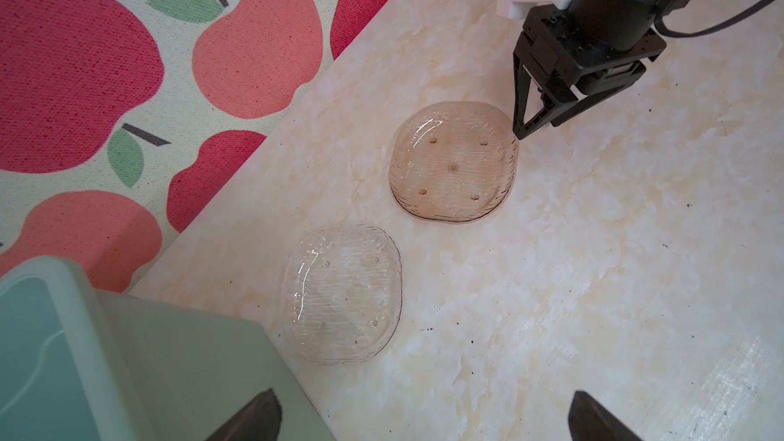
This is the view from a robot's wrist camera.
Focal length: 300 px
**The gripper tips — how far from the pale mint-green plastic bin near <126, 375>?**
About 0.175 m.

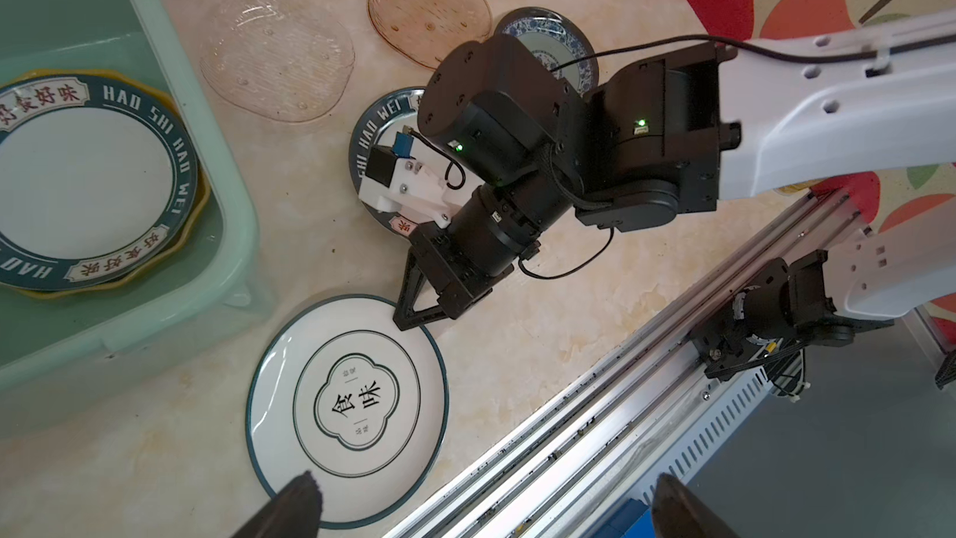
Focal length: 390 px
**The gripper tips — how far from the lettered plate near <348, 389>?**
About 0.306 m.

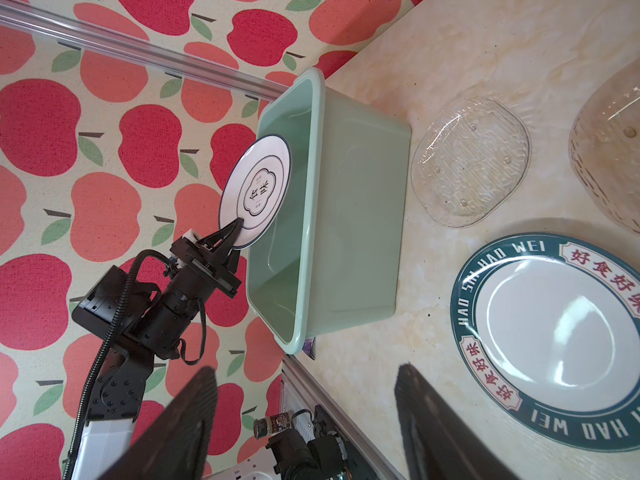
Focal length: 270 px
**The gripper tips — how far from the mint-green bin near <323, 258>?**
About 0.266 m.

